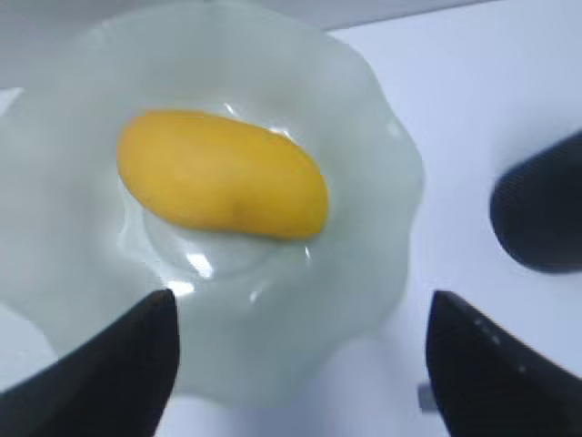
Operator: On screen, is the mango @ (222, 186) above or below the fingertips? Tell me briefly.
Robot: The mango @ (222, 186) appears above the fingertips in the frame.
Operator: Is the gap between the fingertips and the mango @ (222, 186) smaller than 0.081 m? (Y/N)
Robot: N
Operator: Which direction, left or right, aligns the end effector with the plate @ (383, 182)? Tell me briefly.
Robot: Right, I think.
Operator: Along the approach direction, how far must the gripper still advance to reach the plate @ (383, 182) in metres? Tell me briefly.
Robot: Roughly 0.128 m.
